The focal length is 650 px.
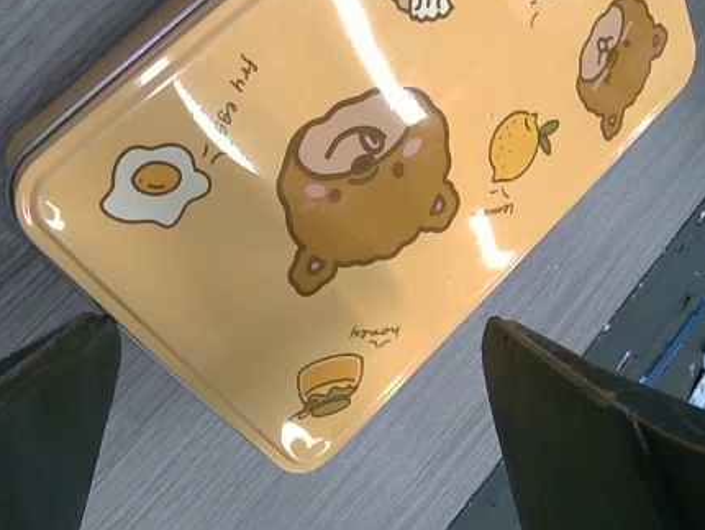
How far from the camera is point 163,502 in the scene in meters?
0.22

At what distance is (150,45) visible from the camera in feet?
0.45

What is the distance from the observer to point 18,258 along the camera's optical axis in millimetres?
173

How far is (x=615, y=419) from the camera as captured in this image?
8.8 centimetres

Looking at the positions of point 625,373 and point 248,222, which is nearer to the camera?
point 248,222

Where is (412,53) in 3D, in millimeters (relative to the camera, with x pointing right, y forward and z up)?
(15, 159, 52)

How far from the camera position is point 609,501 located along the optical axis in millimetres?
90

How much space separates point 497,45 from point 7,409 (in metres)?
0.14

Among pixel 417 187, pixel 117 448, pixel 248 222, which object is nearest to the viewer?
pixel 248 222

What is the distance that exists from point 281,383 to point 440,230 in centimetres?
6.0

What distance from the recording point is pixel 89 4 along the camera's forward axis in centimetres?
16.7

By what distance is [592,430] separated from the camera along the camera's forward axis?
0.310 ft

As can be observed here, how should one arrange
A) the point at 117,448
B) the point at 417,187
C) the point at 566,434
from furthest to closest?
the point at 117,448 → the point at 417,187 → the point at 566,434

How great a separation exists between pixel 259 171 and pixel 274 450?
7.7 cm

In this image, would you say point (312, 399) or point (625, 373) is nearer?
point (312, 399)

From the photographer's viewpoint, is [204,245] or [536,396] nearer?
[536,396]

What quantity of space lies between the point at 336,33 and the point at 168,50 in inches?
1.55

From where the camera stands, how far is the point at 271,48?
14.0 cm

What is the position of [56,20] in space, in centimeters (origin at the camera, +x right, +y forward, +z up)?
(-7.8, 16.4, 6.5)

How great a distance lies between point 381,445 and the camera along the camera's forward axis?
272 millimetres

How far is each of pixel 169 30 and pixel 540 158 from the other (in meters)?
0.11

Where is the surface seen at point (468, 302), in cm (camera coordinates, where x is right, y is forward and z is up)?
(3.4, 19.4, -1.1)

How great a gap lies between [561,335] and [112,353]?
24.0 centimetres
